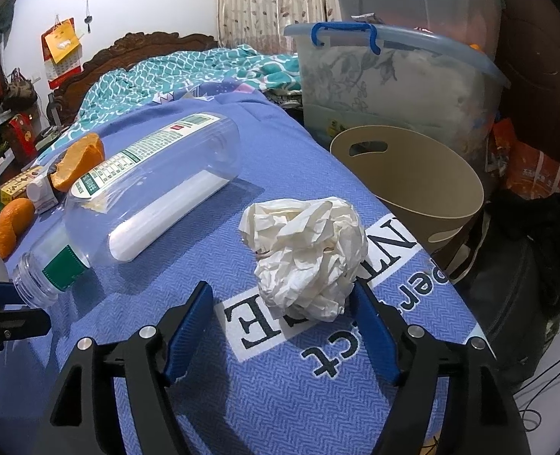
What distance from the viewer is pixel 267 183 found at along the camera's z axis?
0.645 feet

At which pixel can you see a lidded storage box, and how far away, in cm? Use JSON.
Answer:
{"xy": [391, 74], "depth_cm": 29.4}

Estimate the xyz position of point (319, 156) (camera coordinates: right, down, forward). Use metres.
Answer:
(0.038, -0.070, 0.220)

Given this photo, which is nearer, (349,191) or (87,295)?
(87,295)

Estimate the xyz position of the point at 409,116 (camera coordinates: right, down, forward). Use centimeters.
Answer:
(21.5, -18.4, 31.7)

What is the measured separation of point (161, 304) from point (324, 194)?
5.53 inches

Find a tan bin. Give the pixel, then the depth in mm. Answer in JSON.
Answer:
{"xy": [415, 189], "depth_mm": 346}

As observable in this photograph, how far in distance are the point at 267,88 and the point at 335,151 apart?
0.36 m

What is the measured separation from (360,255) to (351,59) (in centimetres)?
40.9

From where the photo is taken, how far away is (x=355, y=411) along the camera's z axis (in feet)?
0.25

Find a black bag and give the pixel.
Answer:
(529,269)

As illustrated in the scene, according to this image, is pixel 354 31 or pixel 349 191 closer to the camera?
pixel 349 191

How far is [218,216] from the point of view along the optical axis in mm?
171

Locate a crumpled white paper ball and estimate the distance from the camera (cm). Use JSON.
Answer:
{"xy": [307, 258], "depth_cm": 9.8}

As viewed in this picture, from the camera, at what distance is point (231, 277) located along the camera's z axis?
0.433ft

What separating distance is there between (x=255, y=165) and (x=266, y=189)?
0.04 metres

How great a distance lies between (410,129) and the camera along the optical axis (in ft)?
1.08

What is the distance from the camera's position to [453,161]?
0.902 ft

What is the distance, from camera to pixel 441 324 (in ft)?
0.33

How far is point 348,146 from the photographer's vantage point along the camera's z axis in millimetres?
327

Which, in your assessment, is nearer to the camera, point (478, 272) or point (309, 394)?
point (309, 394)
